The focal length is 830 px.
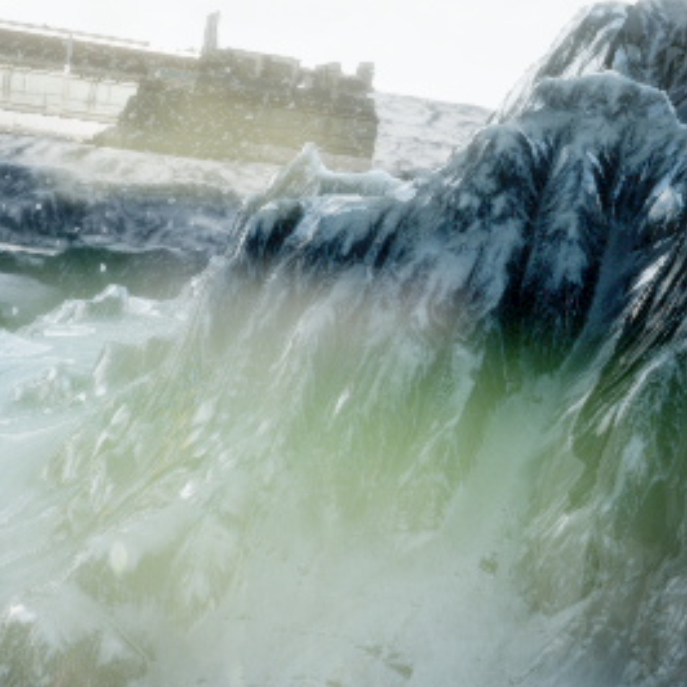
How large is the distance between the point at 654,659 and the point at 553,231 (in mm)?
2399

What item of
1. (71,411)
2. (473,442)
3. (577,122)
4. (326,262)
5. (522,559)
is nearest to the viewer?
(522,559)

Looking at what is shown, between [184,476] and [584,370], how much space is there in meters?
2.28

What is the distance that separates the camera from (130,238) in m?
18.8

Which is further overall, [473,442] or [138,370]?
[138,370]

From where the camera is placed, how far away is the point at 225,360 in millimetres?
5313

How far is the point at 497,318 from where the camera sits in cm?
465

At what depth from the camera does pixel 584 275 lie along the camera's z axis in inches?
196

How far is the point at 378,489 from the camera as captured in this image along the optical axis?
14.7 ft

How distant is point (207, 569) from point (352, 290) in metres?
1.82

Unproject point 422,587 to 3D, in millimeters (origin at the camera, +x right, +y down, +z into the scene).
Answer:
(333, 1098, 4129)

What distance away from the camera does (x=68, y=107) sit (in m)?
33.2

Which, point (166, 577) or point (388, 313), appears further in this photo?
point (388, 313)

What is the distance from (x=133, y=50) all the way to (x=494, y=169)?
3473 cm

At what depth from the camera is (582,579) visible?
12.7ft

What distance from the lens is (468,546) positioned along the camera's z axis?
4.23 m

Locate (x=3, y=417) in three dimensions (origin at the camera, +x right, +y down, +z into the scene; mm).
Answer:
(-3229, 681, 7627)

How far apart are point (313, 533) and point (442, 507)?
0.67 meters

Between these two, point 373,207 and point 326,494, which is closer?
point 326,494

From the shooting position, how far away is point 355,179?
9.32m

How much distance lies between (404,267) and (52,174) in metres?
17.2

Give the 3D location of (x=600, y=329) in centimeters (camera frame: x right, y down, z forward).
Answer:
(137, -12, 480)

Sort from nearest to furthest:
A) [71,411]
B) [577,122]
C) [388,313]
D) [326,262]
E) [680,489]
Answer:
[680,489], [388,313], [326,262], [577,122], [71,411]
